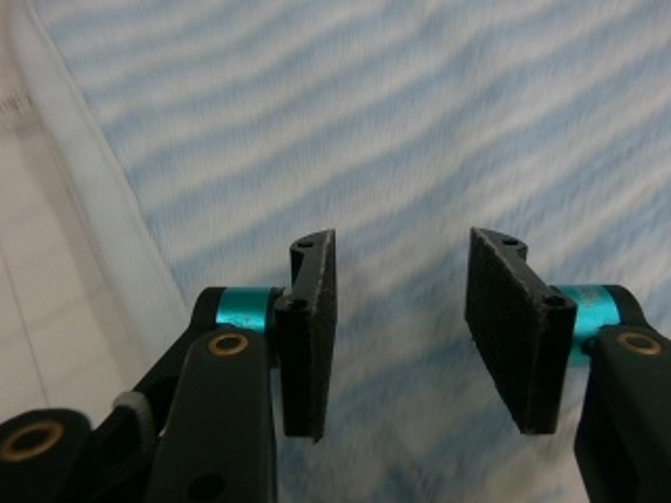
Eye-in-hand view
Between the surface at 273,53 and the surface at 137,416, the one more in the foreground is the surface at 137,416.
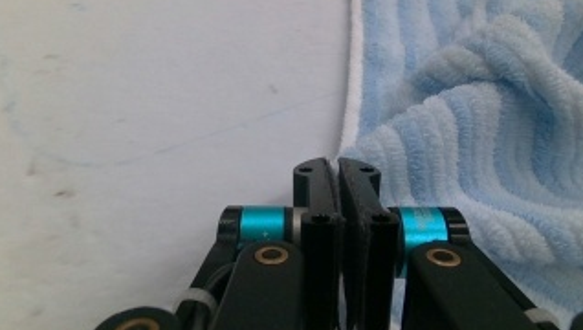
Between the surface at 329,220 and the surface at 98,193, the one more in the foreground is the surface at 329,220.
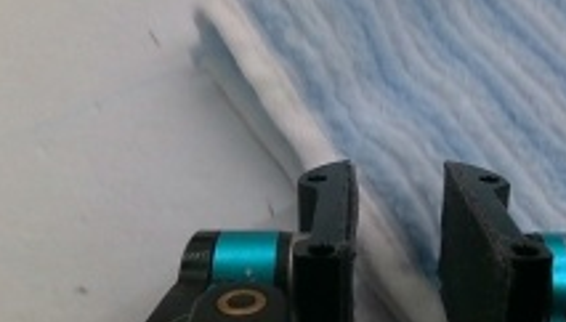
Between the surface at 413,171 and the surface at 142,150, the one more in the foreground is the surface at 413,171.
